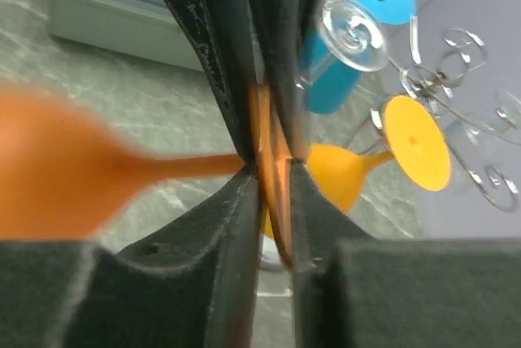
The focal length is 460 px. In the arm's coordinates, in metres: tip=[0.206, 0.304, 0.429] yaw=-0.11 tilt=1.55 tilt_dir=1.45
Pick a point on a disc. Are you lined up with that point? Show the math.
Disc: pixel (273, 167)
Where the gripper would land if lowered vertically: below the image
Offset right in the image ≈ -0.008 m
Offset up in the image ≈ -0.010 m, after correcting for the viewing angle (in raw pixels, the point is above the landing spot)
Image right, in the arm's axes = (cos(yaw), sin(yaw)) = (cos(-0.11), sin(-0.11)) = (0.994, -0.110)
Image up, in the arm's axes = (-sin(yaw), cos(yaw)) = (0.110, 0.994)
Move = offset right × image right + offset up × image up = -0.008 × (0.994, -0.110) + (-0.010) × (0.110, 0.994) = (-0.009, -0.009) m
Goal = tip + move = (0.206, 0.304) + (-0.009, -0.009) = (0.197, 0.295) m
Length of the move = √((-0.009)² + (-0.009)²) = 0.013 m
Lined up (within 0.02 m)? 0.013 < 0.02, so yes
